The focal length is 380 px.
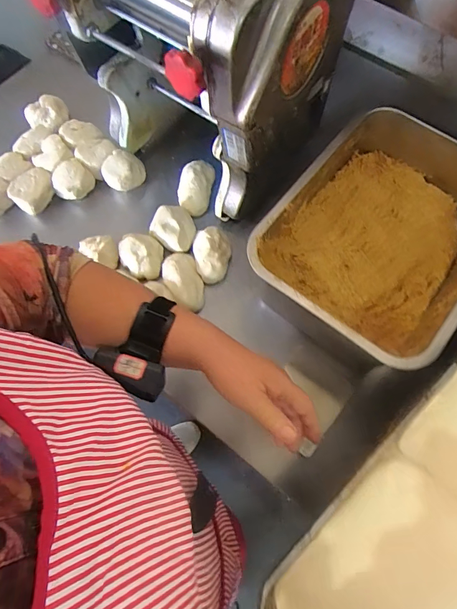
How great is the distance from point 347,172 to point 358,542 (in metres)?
0.51

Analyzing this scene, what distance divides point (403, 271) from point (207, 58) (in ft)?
1.31

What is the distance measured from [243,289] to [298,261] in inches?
4.83

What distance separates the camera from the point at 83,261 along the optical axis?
0.39 m

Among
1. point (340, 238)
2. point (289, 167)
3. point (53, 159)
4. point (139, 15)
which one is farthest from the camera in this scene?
point (289, 167)

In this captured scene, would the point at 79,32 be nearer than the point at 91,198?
Yes

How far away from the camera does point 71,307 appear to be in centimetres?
37.2

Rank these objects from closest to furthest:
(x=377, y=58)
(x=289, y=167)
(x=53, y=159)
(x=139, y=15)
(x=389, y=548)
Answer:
(x=389, y=548), (x=139, y=15), (x=53, y=159), (x=289, y=167), (x=377, y=58)

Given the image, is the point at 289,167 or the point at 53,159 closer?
the point at 53,159

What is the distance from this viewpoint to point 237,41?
1.173 feet

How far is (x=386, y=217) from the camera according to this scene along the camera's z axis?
0.60 metres

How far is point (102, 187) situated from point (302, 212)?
35.9 centimetres

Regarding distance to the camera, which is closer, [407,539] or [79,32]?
[407,539]

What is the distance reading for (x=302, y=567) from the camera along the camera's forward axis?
0.34m

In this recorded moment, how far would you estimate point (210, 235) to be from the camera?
24.64 inches

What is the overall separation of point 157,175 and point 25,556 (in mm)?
648

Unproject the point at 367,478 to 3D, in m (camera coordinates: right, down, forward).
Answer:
(0.133, 0.167, 0.366)

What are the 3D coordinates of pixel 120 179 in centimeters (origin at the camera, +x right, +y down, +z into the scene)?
(-18.4, -21.4, 65.2)

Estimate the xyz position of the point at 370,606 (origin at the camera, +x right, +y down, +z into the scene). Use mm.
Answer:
(123, 262, 332)

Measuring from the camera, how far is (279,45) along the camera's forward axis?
0.39 metres

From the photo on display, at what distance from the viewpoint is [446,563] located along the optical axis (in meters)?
0.34

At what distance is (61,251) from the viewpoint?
0.39 metres

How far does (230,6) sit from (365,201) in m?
0.35
